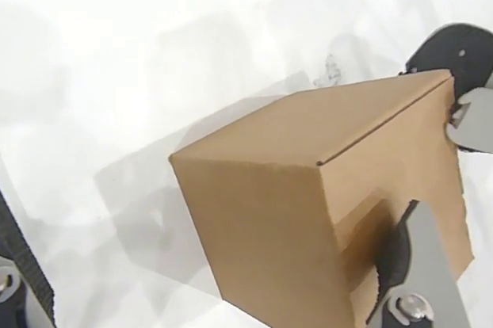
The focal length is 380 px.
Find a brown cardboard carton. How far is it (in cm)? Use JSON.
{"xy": [293, 194], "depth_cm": 11.2}
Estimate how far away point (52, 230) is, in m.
0.140
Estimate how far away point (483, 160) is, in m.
0.343
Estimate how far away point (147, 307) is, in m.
0.166
